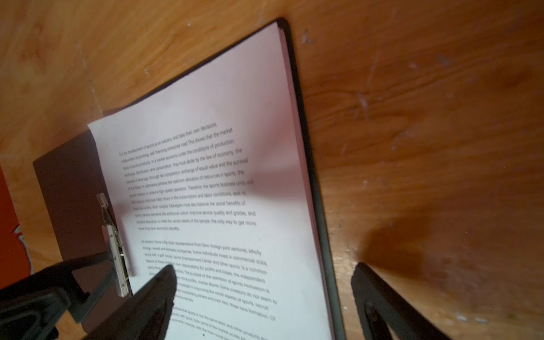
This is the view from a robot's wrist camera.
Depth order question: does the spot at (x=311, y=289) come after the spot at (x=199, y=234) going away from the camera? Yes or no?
No
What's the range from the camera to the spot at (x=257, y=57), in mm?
112 millimetres
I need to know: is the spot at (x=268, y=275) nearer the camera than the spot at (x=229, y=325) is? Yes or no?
Yes
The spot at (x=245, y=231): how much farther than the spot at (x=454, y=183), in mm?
56 millimetres
